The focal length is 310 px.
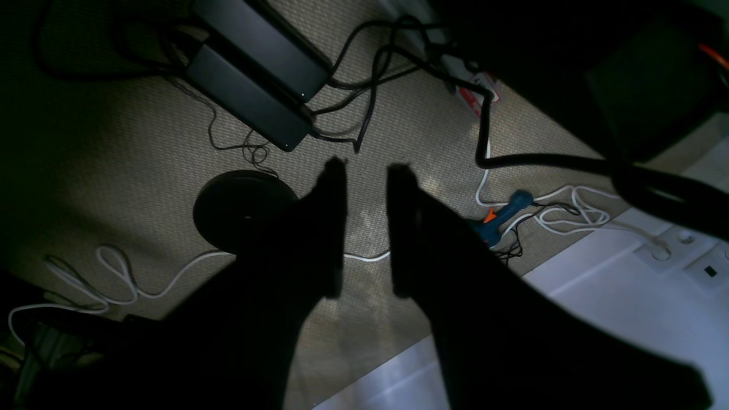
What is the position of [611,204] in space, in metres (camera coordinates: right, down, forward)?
(0.661, -0.011, 0.843)

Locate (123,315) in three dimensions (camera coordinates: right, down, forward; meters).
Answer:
(-0.614, 0.266, 0.762)

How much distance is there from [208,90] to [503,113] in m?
0.506

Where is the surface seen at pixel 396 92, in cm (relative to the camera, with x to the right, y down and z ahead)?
(4.5, -20.2, 54.0)

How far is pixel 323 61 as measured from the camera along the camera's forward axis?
460 millimetres

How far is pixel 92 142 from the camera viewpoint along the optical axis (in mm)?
508

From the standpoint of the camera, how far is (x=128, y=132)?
505mm

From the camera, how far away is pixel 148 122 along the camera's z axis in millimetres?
501

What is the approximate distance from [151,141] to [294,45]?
0.986ft

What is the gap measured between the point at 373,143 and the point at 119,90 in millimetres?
411

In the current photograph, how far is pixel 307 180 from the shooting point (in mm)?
622

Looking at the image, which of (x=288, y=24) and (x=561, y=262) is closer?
(x=288, y=24)

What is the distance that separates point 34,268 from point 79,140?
1.236 ft

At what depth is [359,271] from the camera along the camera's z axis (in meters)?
0.774

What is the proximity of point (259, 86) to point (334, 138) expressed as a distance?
0.533ft

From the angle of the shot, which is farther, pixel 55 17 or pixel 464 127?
pixel 464 127

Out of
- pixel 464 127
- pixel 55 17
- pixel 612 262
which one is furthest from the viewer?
pixel 612 262

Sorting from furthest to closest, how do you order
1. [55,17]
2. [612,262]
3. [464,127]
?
[612,262]
[464,127]
[55,17]

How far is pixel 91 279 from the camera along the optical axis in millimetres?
698

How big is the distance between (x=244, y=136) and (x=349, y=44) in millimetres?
236

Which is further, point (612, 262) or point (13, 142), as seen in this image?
point (612, 262)

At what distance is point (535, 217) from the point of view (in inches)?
32.17

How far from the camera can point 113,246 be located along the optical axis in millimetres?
646
